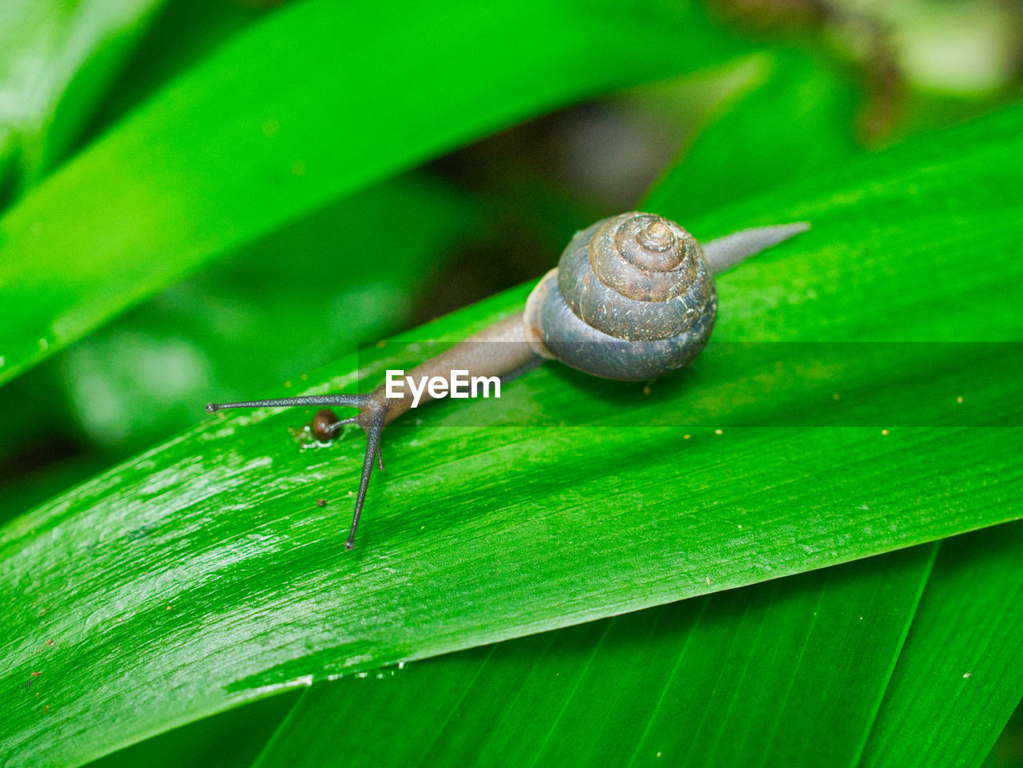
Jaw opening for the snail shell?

19 millimetres

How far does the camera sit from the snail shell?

78 millimetres

